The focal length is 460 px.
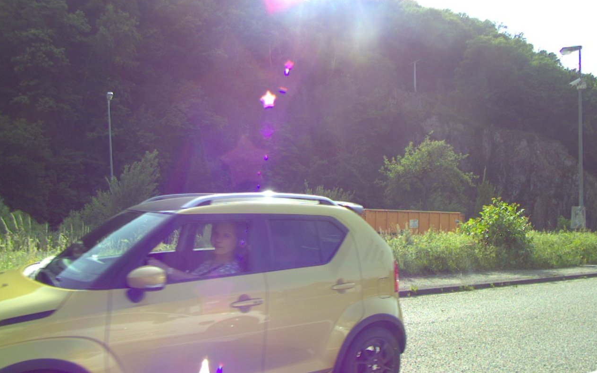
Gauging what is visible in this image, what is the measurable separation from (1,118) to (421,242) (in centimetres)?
7548

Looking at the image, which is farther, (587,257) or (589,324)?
(587,257)

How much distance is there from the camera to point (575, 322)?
643 centimetres

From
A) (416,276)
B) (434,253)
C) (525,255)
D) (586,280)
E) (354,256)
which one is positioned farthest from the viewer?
(525,255)

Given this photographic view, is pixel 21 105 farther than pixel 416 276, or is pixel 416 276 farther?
pixel 21 105

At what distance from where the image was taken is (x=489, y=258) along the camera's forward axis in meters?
12.6

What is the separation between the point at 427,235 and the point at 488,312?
314 centimetres

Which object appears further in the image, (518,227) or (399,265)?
(518,227)

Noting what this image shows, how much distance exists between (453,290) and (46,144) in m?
70.0

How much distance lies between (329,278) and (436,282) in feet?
3.88

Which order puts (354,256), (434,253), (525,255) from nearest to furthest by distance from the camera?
(354,256) → (434,253) → (525,255)

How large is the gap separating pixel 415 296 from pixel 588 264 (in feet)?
34.5

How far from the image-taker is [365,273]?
3574 millimetres

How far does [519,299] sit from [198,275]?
643 cm

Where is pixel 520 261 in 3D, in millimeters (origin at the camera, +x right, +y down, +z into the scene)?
(5873, 1951, 12987)

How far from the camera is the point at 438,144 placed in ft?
131

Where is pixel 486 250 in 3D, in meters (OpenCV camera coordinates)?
(4.95, 1.65, 12.88)

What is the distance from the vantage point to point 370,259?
12.1ft

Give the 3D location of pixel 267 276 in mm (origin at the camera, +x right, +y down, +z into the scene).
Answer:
(-212, 578, 3063)

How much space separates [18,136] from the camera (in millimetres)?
59841

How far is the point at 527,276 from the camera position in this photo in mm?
10450

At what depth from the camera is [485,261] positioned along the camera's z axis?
1227 centimetres

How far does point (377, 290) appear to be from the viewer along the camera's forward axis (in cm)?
363
